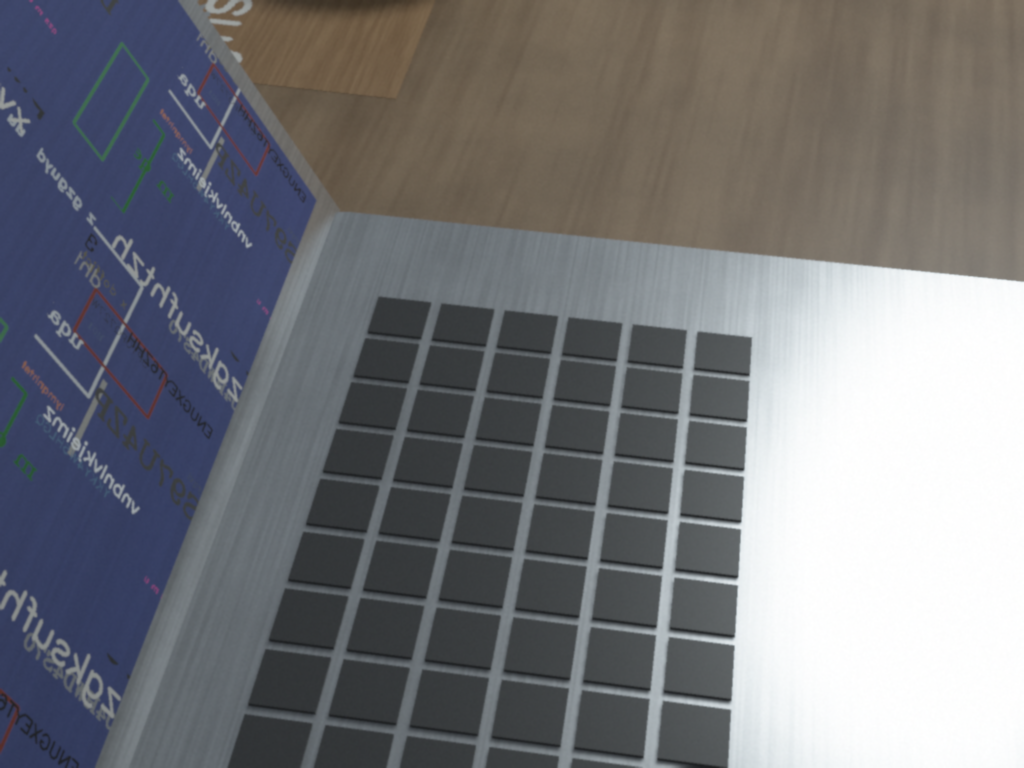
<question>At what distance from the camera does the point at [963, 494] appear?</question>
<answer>approximately 43 centimeters</answer>
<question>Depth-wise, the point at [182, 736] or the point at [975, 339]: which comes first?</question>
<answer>the point at [182, 736]</answer>
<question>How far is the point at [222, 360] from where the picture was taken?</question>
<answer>approximately 44 centimeters</answer>
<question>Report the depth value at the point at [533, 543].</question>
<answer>approximately 42 centimeters</answer>
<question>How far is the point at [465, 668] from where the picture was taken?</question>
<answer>approximately 39 centimeters</answer>
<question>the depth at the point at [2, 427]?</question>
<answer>approximately 36 centimeters</answer>
